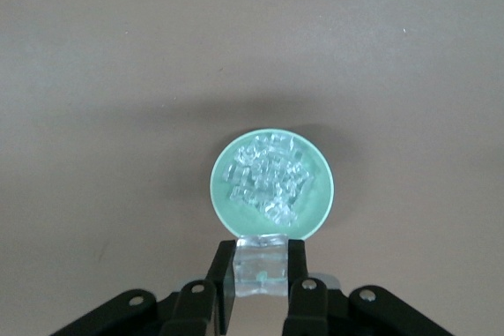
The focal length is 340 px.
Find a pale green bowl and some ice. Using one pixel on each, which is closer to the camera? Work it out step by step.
Pale green bowl: at (241, 220), depth ~ 39.8 cm
Ice: at (261, 256), depth ~ 14.2 cm
Comparison: 14.2 < 39.8
Closer to the camera: ice
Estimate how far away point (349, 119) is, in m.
0.406
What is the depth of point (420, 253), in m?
0.432
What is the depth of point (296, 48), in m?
0.394
